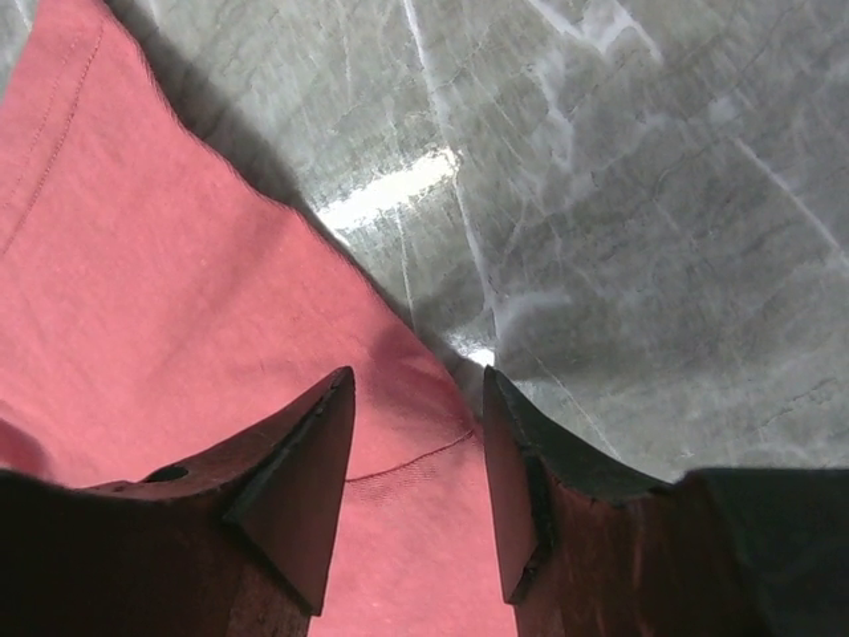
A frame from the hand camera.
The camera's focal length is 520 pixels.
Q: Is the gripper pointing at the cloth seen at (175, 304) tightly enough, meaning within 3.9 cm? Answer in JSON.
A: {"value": false}
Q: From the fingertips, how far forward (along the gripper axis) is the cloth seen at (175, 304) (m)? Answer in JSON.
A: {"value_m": 0.032}
